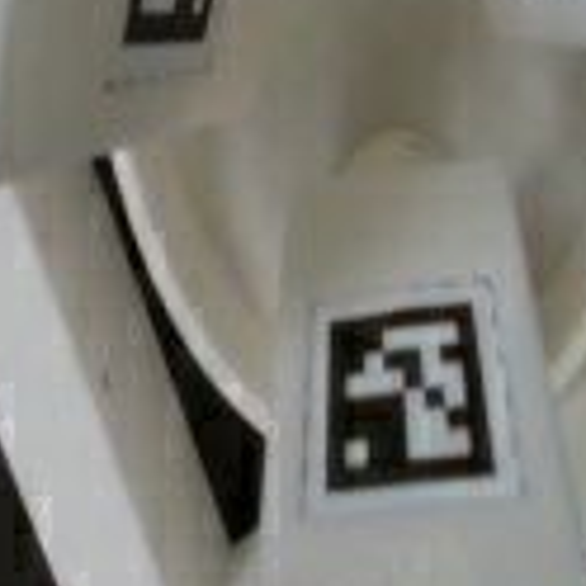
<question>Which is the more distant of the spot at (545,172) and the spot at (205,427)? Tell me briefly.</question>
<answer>the spot at (205,427)</answer>
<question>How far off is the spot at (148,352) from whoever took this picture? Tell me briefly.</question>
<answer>I'd estimate 15.9 cm.</answer>
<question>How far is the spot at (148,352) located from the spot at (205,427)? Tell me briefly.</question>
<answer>Looks like 2.1 cm.</answer>
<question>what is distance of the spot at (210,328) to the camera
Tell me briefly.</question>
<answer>Depth: 14.5 cm.</answer>
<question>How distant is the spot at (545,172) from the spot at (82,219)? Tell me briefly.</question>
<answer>Approximately 9.3 cm.</answer>
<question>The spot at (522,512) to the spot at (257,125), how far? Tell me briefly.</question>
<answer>They're about 8.5 cm apart.</answer>
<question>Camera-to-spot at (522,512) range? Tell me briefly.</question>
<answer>About 8.4 cm from the camera.</answer>
